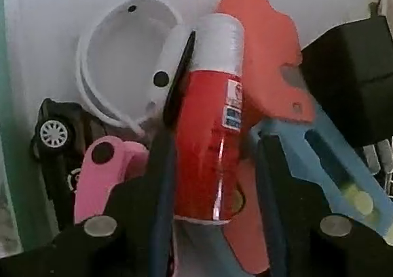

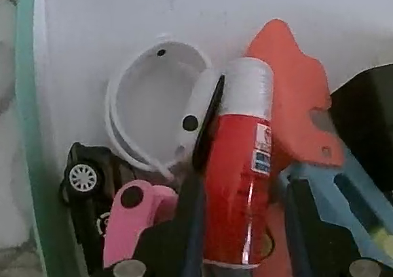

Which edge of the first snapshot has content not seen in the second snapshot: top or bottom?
Bottom
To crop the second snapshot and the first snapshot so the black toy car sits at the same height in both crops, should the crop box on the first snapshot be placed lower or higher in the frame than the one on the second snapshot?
Higher
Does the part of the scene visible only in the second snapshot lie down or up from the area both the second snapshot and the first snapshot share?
Up
